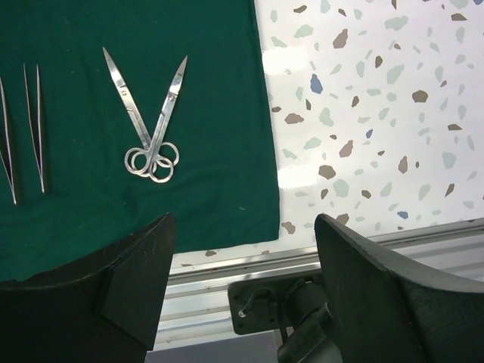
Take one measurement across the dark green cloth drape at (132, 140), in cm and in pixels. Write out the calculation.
Physical size ≈ 27.6 cm
Endpoints: (14, 140), (272, 140)
Size in the image = 272 - 14 = 258 px
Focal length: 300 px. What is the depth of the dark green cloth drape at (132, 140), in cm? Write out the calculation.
Distance from the camera = focal length · physical size / size in the image = 300 · 27.6 / 258 = 32.1 cm
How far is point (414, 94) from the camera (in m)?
0.337
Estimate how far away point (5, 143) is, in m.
0.311
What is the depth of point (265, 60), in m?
0.317
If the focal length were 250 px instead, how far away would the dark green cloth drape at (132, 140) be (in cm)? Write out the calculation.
Distance from the camera = focal length · physical size / size in the image = 250 · 27.6 / 258 = 26.7 cm
